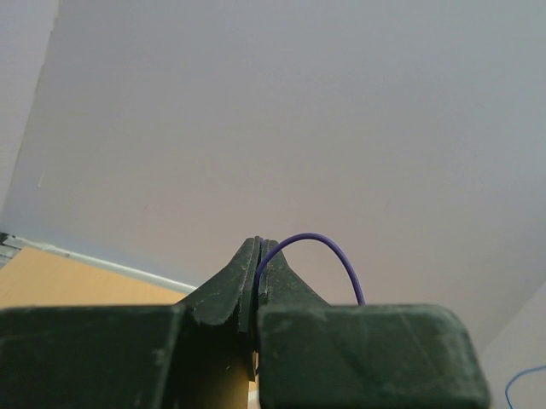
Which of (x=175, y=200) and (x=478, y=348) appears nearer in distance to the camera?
(x=175, y=200)

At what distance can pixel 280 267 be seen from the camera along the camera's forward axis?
10.7 cm

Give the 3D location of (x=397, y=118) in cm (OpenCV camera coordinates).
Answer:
(22.7, -16.9, 61.5)

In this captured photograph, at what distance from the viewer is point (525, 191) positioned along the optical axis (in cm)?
73.2

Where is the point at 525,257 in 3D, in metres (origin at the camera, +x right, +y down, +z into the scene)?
(0.615, 0.119, 0.813)

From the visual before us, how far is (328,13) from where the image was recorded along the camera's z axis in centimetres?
52.4

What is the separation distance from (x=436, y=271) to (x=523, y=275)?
0.838ft

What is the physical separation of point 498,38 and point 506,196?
1.083ft

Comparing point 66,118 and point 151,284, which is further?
point 151,284

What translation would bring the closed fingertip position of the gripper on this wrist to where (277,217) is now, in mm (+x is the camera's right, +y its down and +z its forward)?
(10, 0, 509)

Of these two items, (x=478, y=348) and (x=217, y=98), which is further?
(x=478, y=348)

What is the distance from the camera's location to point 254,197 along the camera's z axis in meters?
0.633

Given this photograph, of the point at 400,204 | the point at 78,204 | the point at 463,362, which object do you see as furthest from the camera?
the point at 400,204

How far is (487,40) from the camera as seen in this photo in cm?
58.1

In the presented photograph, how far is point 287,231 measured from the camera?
2.212ft

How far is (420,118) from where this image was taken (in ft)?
2.045

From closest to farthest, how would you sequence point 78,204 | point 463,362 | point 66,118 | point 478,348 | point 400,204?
point 463,362
point 66,118
point 78,204
point 400,204
point 478,348

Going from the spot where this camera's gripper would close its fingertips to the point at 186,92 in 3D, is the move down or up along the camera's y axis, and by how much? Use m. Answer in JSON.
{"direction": "up", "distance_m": 0.206}

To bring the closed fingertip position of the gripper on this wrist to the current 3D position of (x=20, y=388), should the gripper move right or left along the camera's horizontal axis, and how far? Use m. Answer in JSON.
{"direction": "left", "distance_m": 0.016}

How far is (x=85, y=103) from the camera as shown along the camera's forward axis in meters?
0.522

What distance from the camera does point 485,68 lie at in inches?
23.71

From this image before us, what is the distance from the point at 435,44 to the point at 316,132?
0.826 feet

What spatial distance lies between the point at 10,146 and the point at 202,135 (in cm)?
29.0

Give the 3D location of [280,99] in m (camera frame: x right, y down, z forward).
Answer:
(0.008, -0.187, 0.567)

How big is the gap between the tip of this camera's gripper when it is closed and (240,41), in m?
0.467

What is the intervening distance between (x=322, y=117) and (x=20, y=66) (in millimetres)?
451

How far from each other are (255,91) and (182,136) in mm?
145
